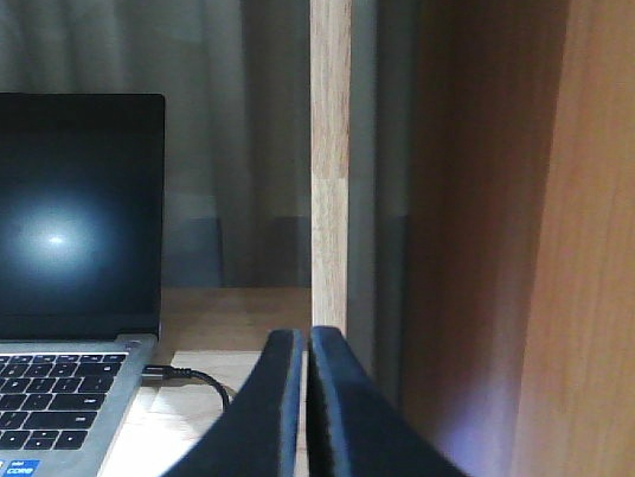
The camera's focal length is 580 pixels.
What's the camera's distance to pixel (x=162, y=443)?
Somewhere near 16.1 in.
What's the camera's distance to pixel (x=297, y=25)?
Somewhere near 25.1 in.
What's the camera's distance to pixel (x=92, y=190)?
Somewhere near 20.2 in.
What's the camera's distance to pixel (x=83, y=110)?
Somewhere near 20.7 in.
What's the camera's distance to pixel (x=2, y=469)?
Somewhere near 14.3 in.
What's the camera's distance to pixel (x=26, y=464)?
Somewhere near 14.5 in.
